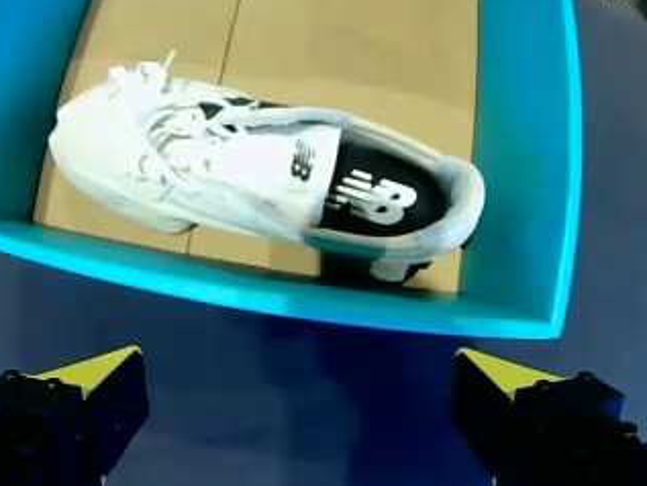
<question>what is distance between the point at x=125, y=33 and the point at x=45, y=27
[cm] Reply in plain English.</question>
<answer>The distance from the point at x=125, y=33 to the point at x=45, y=27 is 7.3 cm.</answer>
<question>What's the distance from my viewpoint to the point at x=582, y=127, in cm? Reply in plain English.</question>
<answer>The camera is separated from the point at x=582, y=127 by 34.2 cm.</answer>
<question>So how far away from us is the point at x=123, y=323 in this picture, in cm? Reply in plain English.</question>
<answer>The z-distance from the camera to the point at x=123, y=323 is 31.4 cm.</answer>
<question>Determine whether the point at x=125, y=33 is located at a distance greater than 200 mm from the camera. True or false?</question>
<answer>true</answer>
